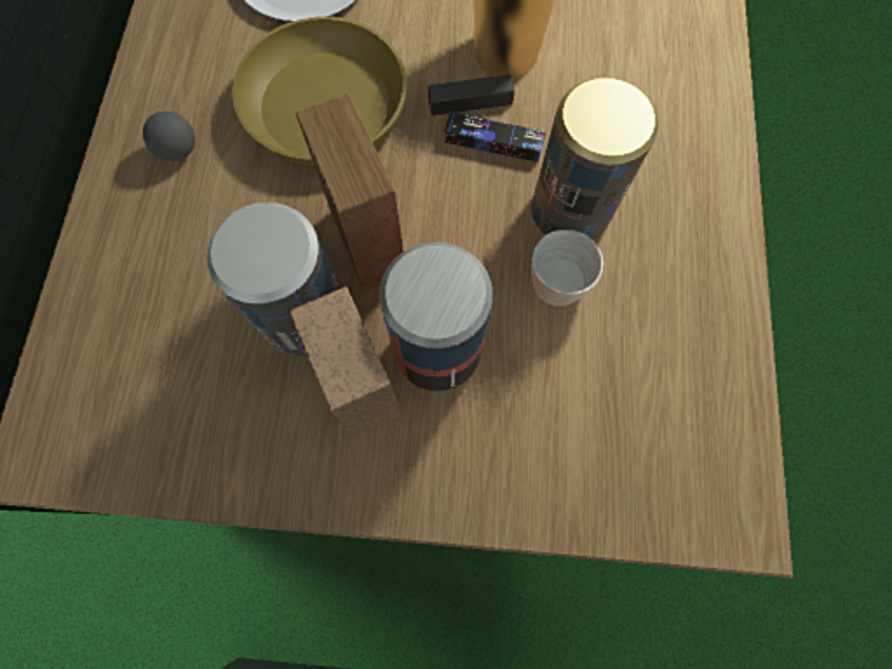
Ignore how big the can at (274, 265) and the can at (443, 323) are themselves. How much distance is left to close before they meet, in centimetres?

4.1

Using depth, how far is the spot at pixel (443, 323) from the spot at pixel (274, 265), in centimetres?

10.5

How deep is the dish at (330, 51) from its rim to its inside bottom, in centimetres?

2.4

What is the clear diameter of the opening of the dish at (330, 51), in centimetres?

14.0

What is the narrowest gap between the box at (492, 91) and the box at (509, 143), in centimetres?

0.9

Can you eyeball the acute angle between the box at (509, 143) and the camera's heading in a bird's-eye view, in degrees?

77

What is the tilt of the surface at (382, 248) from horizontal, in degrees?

90

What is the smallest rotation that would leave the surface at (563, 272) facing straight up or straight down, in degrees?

0

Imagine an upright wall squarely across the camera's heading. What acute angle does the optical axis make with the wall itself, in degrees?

18

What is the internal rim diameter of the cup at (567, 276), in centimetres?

4.9

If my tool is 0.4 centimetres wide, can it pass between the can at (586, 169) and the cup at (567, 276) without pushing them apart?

yes

